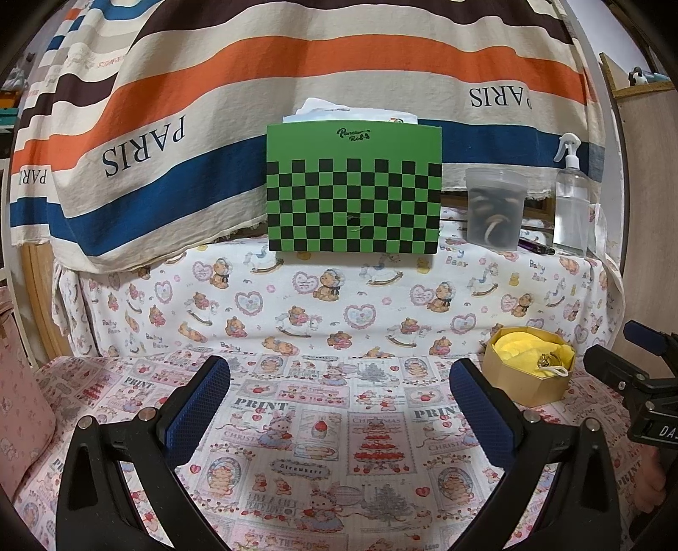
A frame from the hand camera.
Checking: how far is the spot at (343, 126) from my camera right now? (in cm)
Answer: The spot at (343, 126) appears at a camera distance of 21.3 cm.
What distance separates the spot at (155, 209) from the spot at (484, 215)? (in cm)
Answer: Going straight from the spot at (155, 209) to the spot at (484, 215) covers 41.0 cm.
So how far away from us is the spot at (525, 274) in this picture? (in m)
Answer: Along the camera's viewing axis, the spot at (525, 274) is 0.270 m out.
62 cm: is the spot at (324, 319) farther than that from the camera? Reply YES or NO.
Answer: NO
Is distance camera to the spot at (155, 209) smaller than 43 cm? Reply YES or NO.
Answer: YES
